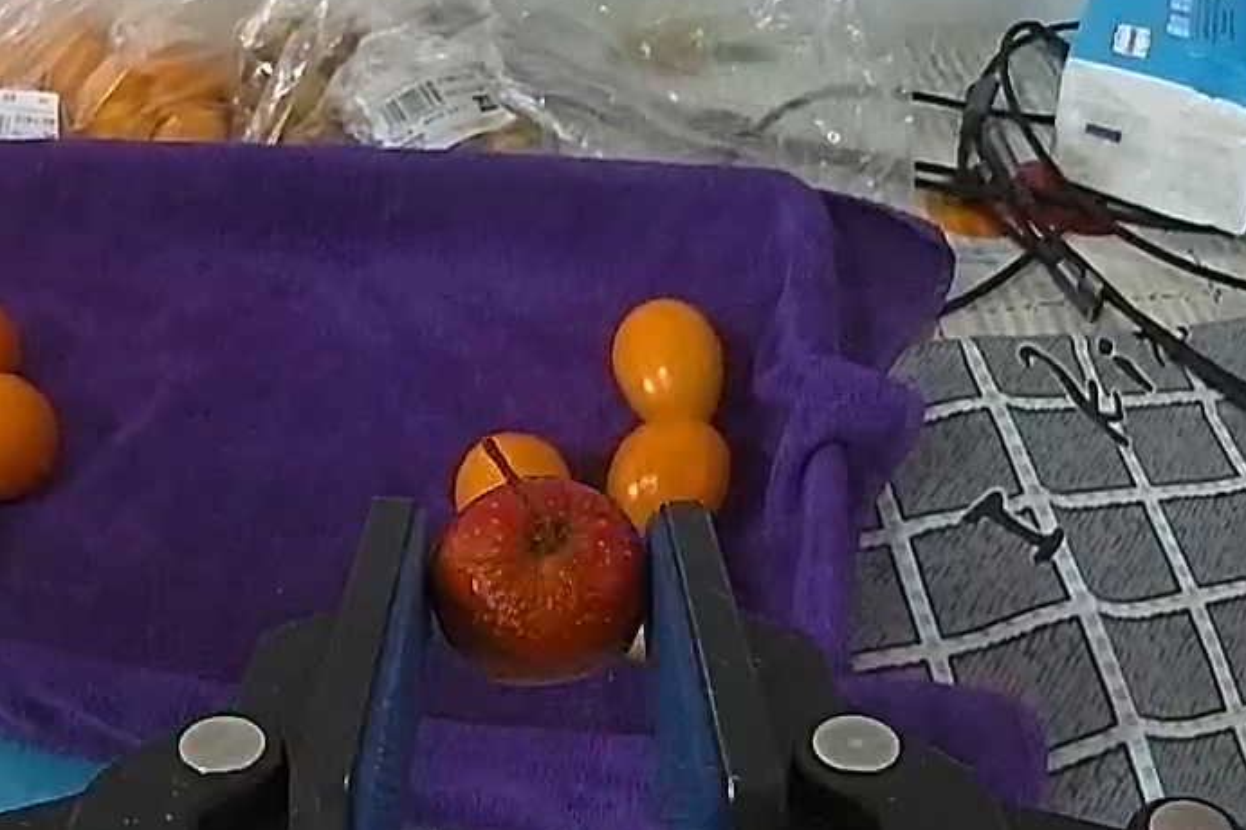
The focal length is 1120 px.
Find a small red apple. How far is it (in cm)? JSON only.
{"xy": [536, 576], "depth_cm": 11.0}
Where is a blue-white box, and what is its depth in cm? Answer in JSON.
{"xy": [1167, 83], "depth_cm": 36.8}
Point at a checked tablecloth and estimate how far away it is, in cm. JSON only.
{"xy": [1149, 558], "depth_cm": 27.4}
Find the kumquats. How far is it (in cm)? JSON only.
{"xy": [666, 354], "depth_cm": 31.1}
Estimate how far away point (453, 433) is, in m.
0.322
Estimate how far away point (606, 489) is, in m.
0.289
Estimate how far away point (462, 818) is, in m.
0.227
